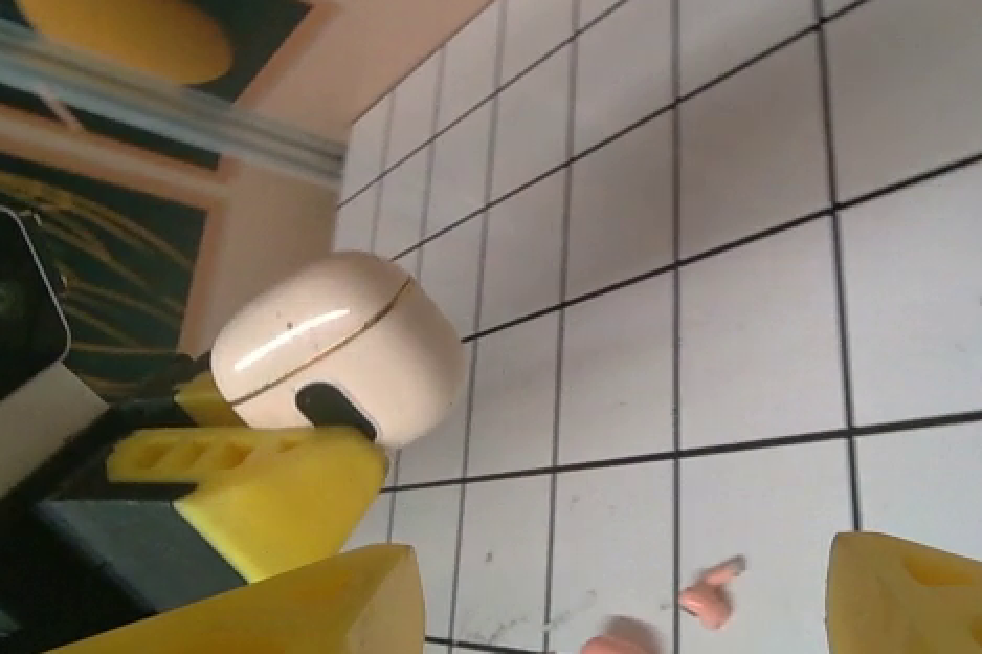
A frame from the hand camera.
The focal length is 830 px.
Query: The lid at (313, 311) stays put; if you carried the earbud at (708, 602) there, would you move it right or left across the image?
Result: left
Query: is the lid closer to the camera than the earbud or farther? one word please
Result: closer
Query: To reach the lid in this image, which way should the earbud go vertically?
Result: up
